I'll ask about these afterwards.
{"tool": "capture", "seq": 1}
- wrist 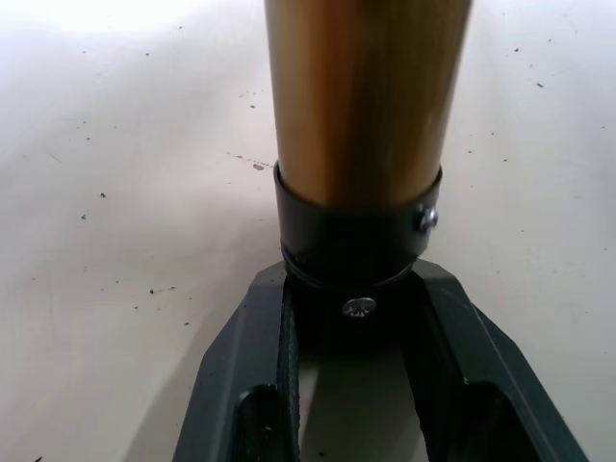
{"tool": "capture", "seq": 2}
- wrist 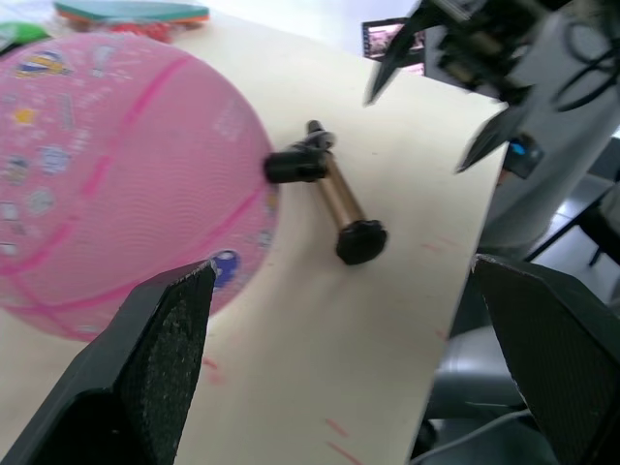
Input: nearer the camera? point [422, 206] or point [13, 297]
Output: Point [13, 297].
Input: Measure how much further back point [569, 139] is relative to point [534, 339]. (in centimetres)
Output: Approx. 74 cm.
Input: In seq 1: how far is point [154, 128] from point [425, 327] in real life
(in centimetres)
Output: Approx. 14 cm.
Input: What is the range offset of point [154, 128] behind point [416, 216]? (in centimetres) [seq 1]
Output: Approx. 9 cm.
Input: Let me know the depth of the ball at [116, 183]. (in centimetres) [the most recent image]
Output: Approx. 16 cm.
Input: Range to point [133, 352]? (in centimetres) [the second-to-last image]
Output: Approx. 10 cm.
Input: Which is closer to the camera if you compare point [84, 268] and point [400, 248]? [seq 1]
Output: Point [400, 248].
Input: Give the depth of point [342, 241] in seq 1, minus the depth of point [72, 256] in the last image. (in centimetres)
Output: -9 cm.
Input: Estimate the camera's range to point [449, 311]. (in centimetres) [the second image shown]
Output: Approx. 31 cm.
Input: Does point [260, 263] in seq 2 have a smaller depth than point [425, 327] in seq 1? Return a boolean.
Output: False
